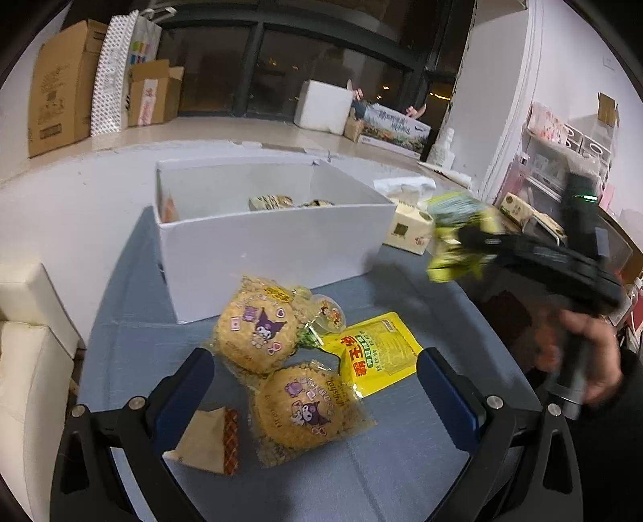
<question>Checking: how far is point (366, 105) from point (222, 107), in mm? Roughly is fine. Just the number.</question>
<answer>542</answer>
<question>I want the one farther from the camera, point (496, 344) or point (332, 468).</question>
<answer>point (496, 344)</answer>
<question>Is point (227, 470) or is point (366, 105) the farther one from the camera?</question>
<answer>point (366, 105)</answer>
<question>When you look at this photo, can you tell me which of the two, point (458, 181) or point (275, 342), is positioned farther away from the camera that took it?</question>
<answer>point (458, 181)</answer>
